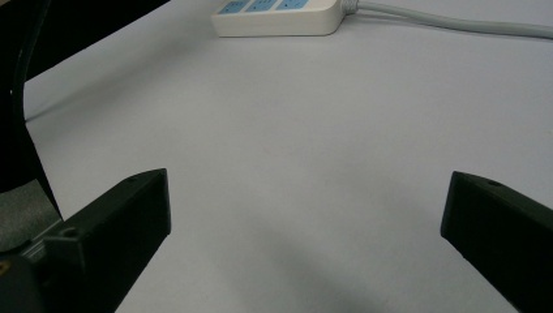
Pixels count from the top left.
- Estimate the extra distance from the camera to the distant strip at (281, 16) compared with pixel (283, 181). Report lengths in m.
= 0.113
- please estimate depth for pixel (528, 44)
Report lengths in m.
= 0.212
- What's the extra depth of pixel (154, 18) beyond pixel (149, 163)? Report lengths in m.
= 0.263
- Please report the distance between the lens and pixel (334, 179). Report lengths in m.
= 0.186
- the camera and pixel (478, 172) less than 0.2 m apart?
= yes
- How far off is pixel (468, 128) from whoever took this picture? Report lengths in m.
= 0.181
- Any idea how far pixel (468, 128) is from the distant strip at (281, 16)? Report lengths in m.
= 0.221
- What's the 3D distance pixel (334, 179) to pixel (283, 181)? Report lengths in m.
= 0.035
